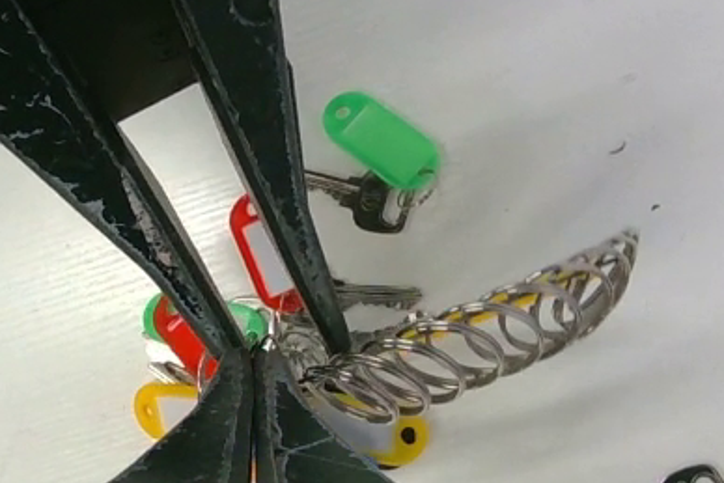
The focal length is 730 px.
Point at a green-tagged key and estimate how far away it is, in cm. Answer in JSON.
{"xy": [390, 148], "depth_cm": 26.7}
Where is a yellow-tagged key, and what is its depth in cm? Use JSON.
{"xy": [163, 403], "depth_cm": 26.7}
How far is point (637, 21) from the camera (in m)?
0.258
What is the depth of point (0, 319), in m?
0.297
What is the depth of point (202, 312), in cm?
14.6
